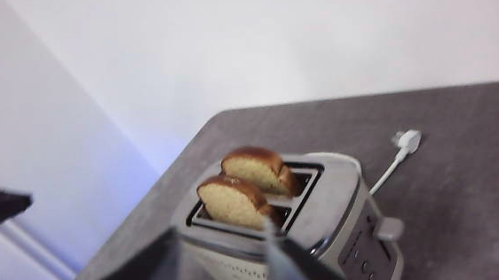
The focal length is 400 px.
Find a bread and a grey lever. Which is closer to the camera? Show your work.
Bread: pixel (259, 166), depth ≈ 48.8 cm
Grey lever: pixel (388, 229), depth ≈ 42.7 cm
Comparison: 42.7 < 48.8
Closer to the camera: grey lever
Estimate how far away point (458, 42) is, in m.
0.684
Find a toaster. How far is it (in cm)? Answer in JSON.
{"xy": [333, 219], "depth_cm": 40.5}
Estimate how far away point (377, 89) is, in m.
0.849
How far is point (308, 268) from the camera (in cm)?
10.0
